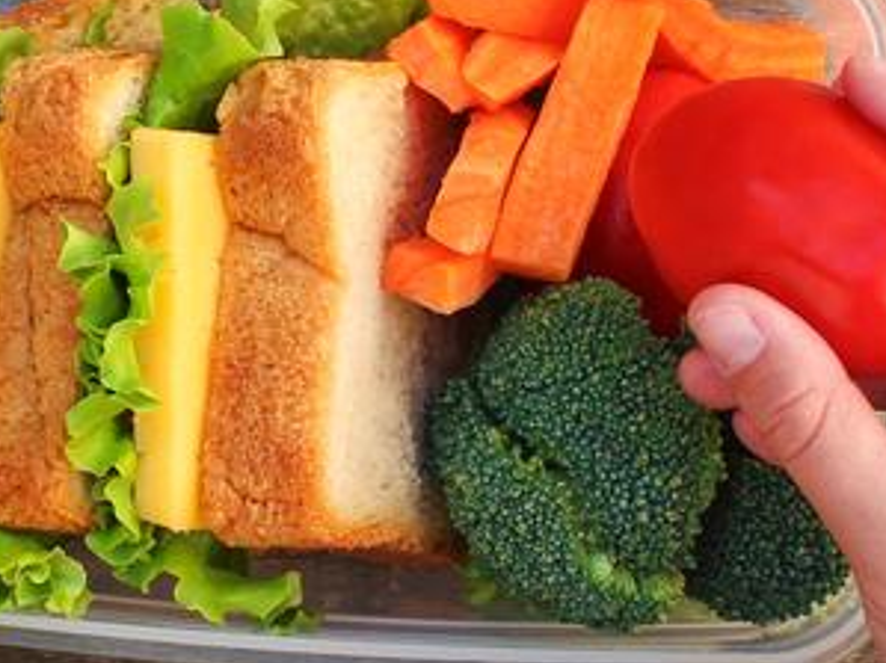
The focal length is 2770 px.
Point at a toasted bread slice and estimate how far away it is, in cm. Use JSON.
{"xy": [321, 315], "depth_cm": 50.1}
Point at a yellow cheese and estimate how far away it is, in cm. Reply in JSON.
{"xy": [179, 315], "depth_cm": 49.6}
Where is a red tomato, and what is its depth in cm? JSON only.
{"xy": [807, 217], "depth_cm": 46.5}
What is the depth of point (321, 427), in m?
0.501
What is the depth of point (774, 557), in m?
0.499
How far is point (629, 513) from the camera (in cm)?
49.1
